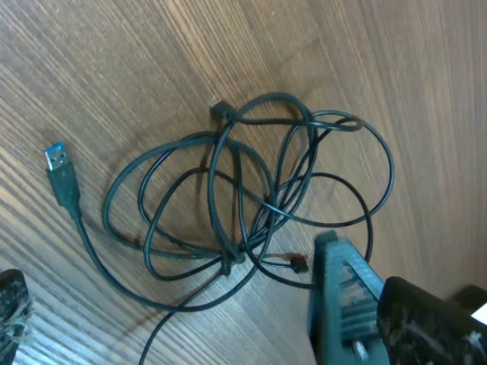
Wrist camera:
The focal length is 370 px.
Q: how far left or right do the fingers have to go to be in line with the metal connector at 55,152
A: left: 8.7 cm
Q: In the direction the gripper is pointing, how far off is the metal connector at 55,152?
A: 12.1 cm
